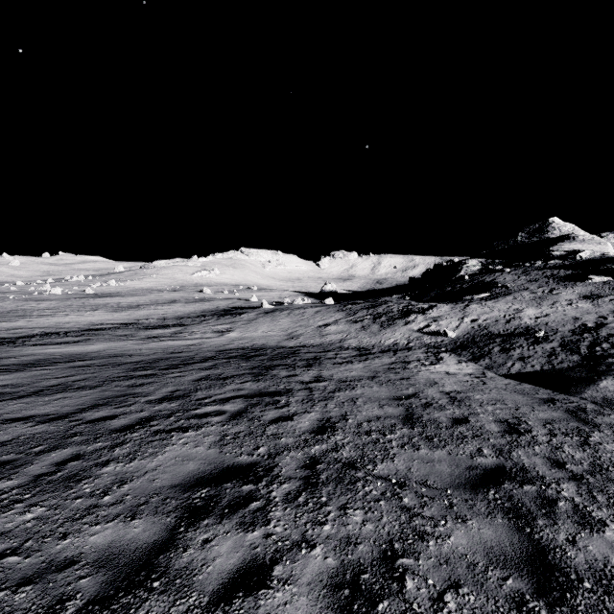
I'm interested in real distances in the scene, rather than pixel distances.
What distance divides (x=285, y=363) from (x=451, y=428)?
797 centimetres

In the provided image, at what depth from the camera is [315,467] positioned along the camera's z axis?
5.07 metres

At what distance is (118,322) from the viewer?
29984 mm

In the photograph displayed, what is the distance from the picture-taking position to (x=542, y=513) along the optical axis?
393 centimetres

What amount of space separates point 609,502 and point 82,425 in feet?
30.8

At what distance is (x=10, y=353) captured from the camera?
16016mm

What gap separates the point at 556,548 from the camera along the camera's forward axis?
337cm

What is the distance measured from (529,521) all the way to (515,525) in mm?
221

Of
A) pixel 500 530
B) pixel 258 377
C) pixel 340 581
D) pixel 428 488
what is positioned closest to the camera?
pixel 340 581

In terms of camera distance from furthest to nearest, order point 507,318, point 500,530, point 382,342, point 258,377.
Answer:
point 507,318 → point 382,342 → point 258,377 → point 500,530

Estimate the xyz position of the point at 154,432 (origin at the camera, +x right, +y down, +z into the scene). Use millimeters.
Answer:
(-3144, 2589, 6348)

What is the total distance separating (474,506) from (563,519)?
100 centimetres

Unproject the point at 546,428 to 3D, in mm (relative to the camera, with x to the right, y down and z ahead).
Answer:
(5260, 2667, 6746)

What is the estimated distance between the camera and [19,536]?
3.54 m

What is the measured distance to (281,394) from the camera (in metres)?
8.94

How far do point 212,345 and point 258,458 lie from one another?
14.8m

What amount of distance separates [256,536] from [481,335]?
65.2 feet

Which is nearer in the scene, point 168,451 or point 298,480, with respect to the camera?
point 298,480

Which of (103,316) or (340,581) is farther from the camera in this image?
(103,316)

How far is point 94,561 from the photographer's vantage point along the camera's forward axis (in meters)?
3.21

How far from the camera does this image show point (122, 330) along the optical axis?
25609mm

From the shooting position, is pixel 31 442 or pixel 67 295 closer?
pixel 31 442

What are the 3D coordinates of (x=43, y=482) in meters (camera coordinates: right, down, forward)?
(-3.94, 2.62, 4.59)
